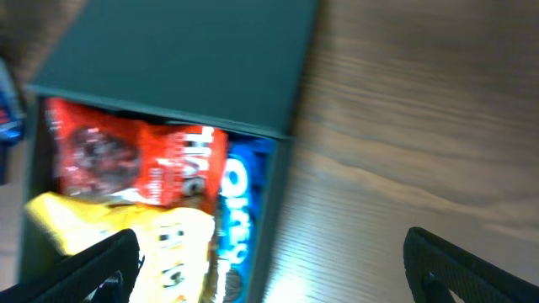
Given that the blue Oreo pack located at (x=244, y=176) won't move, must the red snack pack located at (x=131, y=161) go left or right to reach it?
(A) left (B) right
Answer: (B) right
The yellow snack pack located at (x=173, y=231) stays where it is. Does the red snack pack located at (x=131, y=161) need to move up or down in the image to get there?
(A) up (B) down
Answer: (B) down
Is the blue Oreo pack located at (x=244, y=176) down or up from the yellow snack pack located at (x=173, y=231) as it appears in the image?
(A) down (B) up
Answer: (B) up
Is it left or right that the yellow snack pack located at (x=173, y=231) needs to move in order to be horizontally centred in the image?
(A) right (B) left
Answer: (A) right
